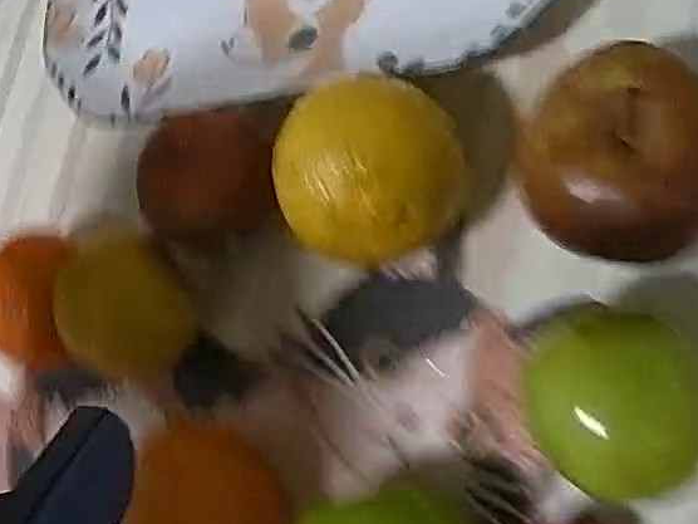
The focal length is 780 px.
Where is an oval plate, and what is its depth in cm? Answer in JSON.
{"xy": [190, 47], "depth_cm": 32.8}
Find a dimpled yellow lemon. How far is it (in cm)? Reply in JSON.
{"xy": [368, 166], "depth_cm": 23.0}
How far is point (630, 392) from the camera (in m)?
0.20
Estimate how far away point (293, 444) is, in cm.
28.0
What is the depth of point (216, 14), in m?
0.33
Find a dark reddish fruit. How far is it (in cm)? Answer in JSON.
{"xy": [205, 172], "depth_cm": 26.2}
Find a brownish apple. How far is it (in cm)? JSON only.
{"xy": [623, 147], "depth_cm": 20.2}
